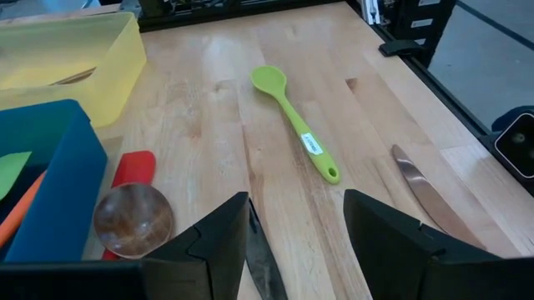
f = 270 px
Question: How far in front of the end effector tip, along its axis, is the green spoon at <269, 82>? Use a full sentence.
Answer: Looking down the gripper's axis, the fingertips are behind the green spoon at <269, 82> by 25.5 cm.

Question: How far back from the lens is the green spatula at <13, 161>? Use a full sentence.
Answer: The camera sees the green spatula at <13, 161> at a depth of 27.1 cm.

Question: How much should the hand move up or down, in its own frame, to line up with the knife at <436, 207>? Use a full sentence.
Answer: On the wrist cam picture, the knife at <436, 207> is away from where the fingers aim, vertically, by 6.4 cm down.

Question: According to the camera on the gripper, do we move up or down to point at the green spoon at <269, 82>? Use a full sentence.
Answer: To aim directly at the green spoon at <269, 82>, the end effector must shift, in its own camera frame, up.

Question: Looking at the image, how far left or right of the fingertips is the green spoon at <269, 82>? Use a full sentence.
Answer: Compared with the fingertips, the green spoon at <269, 82> sits off to the side by 1.0 cm left.

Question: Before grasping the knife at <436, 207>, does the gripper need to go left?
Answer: nope

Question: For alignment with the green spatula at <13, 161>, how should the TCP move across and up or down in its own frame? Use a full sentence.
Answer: The in-plane displacement from the gripper axis to the green spatula at <13, 161> amounts to 27.0 cm left and 4.5 cm down.

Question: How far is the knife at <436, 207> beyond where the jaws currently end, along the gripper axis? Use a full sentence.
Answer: The forward offset of the knife at <436, 207> from the gripper's fingertips along the approach axis is 9.7 cm.

